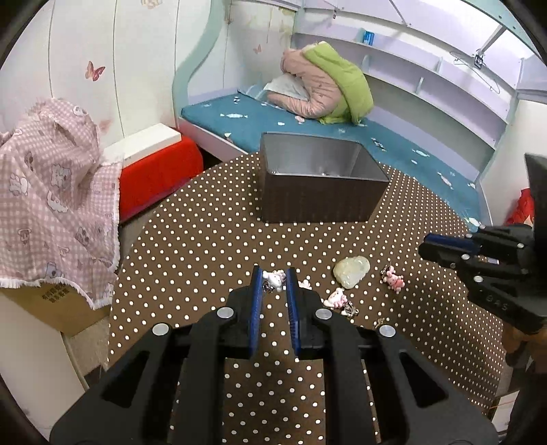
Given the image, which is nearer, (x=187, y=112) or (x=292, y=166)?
(x=292, y=166)

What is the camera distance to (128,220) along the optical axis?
1036 millimetres

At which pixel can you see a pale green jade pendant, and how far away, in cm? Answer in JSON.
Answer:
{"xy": [352, 272], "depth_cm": 19.6}

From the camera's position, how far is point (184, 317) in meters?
0.156

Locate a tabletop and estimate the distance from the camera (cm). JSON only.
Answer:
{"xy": [205, 233], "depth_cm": 22.0}

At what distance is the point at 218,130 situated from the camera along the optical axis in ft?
3.323

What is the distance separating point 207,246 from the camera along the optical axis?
8.22 inches

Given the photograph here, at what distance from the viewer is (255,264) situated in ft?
0.665

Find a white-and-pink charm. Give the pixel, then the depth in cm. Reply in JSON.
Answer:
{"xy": [276, 279], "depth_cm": 12.2}

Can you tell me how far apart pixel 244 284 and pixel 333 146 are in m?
0.214

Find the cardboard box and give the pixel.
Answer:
[60,298]

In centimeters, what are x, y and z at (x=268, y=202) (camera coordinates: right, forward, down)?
(-0.5, 21.7, -1.9)

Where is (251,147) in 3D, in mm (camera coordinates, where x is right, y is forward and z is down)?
(-100, 914, -333)

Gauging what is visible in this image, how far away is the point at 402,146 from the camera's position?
1210mm

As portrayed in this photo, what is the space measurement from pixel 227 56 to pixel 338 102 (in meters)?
0.873

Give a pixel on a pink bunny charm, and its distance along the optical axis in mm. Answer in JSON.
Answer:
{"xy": [337, 299], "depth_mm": 179}

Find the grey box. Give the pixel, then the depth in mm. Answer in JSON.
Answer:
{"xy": [321, 192], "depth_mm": 212}

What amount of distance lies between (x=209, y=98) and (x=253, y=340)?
1621 mm

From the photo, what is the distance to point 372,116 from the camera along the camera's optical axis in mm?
1450

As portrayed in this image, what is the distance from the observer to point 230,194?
0.265m

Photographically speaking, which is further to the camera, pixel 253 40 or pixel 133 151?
pixel 253 40

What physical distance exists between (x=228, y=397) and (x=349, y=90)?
4.739 ft

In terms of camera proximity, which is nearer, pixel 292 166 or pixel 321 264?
pixel 321 264
